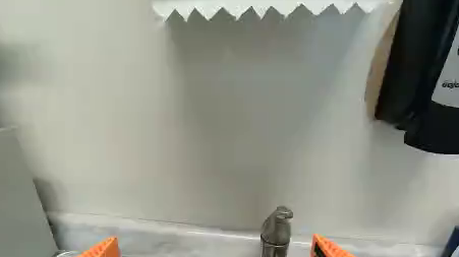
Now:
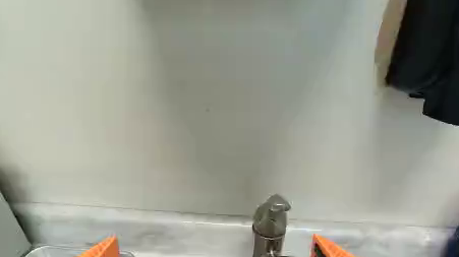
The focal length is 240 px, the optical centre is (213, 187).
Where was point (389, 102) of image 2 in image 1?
[378, 133]
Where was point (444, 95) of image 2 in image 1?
[420, 128]
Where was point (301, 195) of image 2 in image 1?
[304, 211]
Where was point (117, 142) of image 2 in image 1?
[144, 160]
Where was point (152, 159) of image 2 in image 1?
[173, 176]
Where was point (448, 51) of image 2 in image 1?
[421, 93]
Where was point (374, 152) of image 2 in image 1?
[367, 175]
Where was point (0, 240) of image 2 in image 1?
[35, 242]
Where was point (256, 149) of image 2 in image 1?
[265, 170]
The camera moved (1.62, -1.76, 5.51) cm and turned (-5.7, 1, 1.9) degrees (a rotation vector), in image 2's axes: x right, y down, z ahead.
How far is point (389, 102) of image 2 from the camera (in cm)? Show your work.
Same point in image 1: (378, 133)
Lens distortion: small
With the camera's turn undone = (378, 133) rotated by (5.7, -1, -1.9) degrees = (374, 103)
Shift in x = 374 − 389 = -15 px
Pixels from centre = 374 − 213 = 161 px
Depth = (focal length × move right − pixels from centre × move ahead) ÷ shift = (240 × 1.62 − 161 × 5.51) ÷ (-15) = (388.8 − 887.11) ÷ (-15) = -498.31 ÷ (-15) = 33.2 cm
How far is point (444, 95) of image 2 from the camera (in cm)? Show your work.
Same point in image 1: (420, 128)
Lens distortion: too large to triangulate
Depth by eye ≈ 24.1 cm
